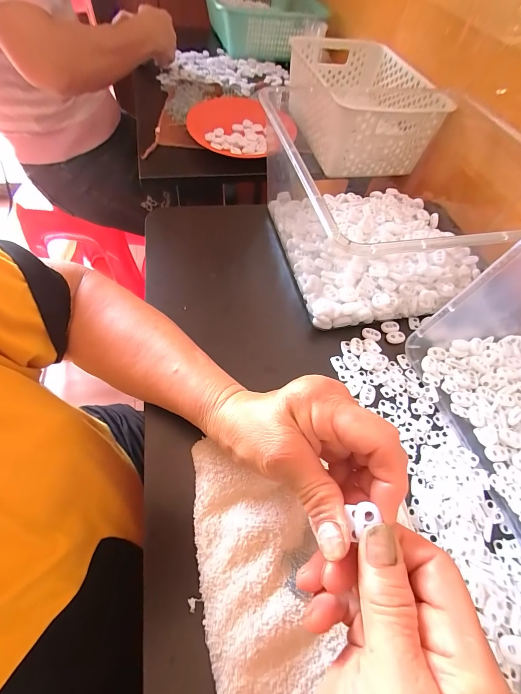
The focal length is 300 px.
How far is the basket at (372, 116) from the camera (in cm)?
57.9
